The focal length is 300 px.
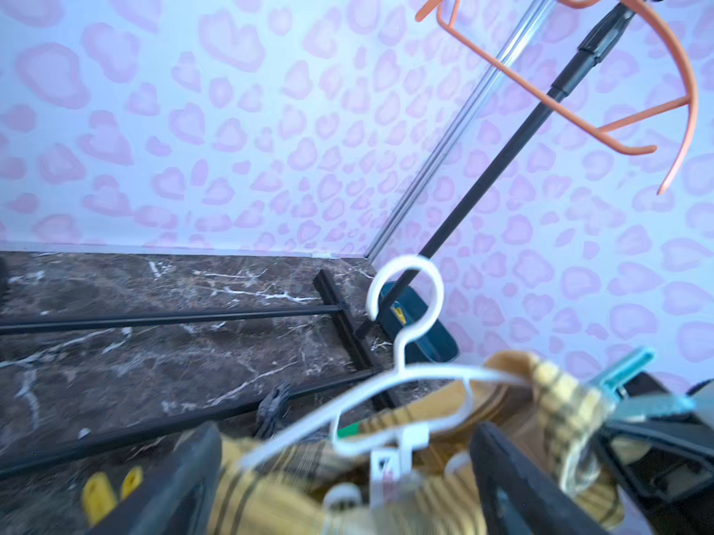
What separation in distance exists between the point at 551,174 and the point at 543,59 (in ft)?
0.830

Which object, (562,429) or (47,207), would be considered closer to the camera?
(562,429)

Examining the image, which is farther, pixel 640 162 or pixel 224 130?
pixel 640 162

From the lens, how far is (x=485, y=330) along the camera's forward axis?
2.670 ft

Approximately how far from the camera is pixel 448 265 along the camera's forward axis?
886mm

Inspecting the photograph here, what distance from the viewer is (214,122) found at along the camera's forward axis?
50.2 centimetres

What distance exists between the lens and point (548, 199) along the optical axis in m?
0.706

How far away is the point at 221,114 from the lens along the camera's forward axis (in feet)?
1.644

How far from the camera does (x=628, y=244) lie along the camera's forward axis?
0.613 meters

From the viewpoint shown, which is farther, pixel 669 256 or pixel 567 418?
pixel 669 256

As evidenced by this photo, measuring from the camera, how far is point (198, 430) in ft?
0.281

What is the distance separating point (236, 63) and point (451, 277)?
70.2 cm

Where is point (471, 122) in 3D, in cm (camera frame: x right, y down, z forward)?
(31.0, -37.1, 83.0)

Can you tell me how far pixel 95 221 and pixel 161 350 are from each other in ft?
0.826

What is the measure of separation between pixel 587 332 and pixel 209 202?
833mm

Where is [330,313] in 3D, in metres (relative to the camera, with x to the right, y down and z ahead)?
(-0.063, 0.099, 0.683)

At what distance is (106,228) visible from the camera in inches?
20.28
